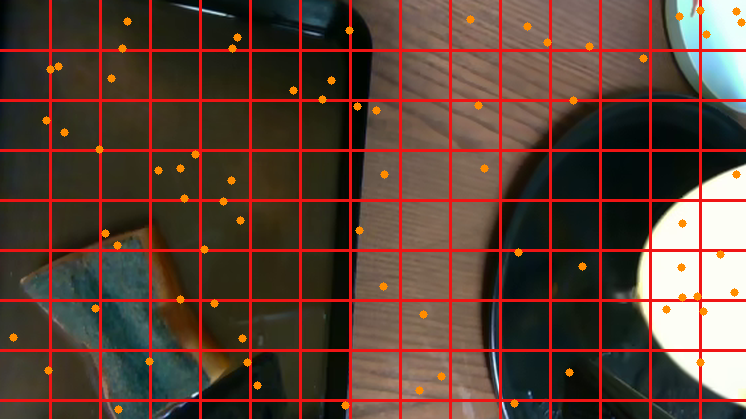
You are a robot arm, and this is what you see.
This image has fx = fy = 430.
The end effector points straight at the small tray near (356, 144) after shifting 3.9 centimeters left and 0.3 centimeters up.
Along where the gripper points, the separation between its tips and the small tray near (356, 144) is 18.1 centimeters.
